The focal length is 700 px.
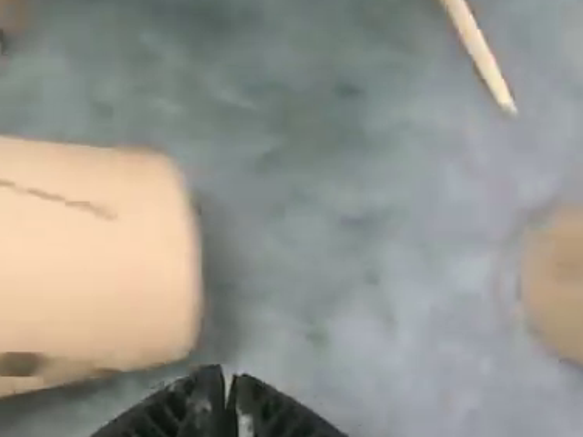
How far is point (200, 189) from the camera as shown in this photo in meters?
0.210

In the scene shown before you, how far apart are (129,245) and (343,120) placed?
0.097 meters

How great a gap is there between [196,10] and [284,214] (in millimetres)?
66

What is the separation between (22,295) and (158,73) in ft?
0.306

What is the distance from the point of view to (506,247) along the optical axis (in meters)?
0.236

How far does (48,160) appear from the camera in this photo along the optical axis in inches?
5.94

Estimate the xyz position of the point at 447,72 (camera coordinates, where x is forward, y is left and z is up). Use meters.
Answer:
(0.232, -0.050, 0.047)

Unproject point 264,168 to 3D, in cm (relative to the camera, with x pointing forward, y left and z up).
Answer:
(21.6, 0.8, 1.5)

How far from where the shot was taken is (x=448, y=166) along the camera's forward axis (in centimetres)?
23.2

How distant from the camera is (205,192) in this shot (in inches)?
8.30

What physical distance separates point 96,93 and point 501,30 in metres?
0.132

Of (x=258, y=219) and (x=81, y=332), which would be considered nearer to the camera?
(x=81, y=332)

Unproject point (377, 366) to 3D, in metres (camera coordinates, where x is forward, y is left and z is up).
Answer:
(0.224, -0.028, -0.048)

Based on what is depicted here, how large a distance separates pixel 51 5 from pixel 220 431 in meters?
0.138

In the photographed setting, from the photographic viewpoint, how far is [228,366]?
0.212 m

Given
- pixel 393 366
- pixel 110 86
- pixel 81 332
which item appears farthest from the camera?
pixel 393 366

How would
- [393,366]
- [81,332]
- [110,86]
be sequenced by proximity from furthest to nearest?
1. [393,366]
2. [110,86]
3. [81,332]

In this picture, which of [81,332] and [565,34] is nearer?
[81,332]

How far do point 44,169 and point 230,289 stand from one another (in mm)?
79

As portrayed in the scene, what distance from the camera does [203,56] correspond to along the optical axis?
0.696 ft

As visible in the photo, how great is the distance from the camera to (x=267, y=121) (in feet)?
0.709

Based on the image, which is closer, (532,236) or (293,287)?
(293,287)

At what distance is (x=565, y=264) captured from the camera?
0.212m
